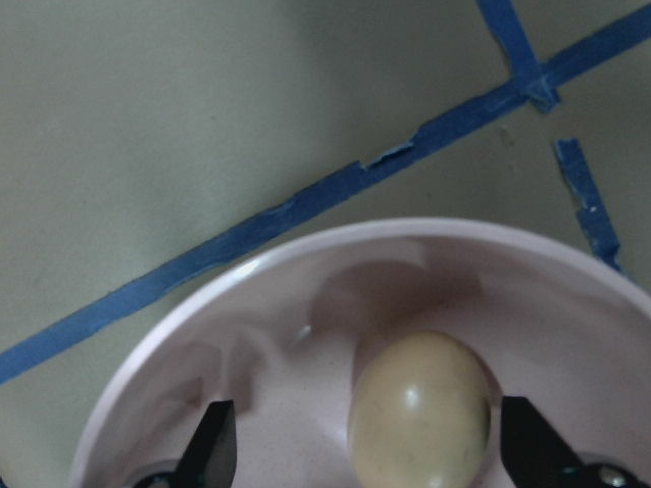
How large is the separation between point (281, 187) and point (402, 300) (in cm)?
5.5

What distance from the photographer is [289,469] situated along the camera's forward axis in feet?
0.531

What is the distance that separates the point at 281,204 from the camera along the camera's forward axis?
0.518ft

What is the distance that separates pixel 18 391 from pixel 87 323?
0.037m

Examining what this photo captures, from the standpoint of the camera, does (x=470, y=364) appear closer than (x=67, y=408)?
Yes

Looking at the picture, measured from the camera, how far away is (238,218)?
15.8cm

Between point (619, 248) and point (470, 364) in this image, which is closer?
point (470, 364)

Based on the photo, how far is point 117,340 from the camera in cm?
16.5

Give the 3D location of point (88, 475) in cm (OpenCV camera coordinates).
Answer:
(-8.7, 8.4, 17.3)

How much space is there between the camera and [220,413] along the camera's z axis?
0.137 metres

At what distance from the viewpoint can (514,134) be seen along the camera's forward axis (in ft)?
0.510

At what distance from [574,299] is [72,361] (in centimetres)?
19.9

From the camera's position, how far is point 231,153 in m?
0.155

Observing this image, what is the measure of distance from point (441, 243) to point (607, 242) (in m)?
0.065

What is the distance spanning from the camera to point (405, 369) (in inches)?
5.55

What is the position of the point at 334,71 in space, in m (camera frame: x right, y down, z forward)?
(0.003, -0.055, 0.151)

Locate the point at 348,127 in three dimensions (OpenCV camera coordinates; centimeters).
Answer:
(0.7, -3.8, 15.4)

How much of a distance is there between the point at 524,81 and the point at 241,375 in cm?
13.4

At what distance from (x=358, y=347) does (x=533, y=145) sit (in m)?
0.089

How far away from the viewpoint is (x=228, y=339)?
0.153 m
